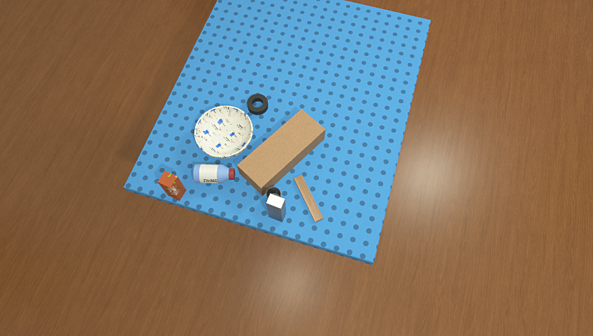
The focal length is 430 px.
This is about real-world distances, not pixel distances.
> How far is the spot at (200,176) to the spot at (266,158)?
6.9 in
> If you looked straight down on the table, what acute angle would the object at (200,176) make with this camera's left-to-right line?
1 deg
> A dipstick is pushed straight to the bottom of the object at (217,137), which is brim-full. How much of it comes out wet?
1.8 in
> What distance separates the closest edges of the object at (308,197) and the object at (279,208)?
2.2 in
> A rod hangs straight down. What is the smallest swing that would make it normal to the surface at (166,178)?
0 deg
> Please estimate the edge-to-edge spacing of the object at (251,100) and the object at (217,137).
1.4 in
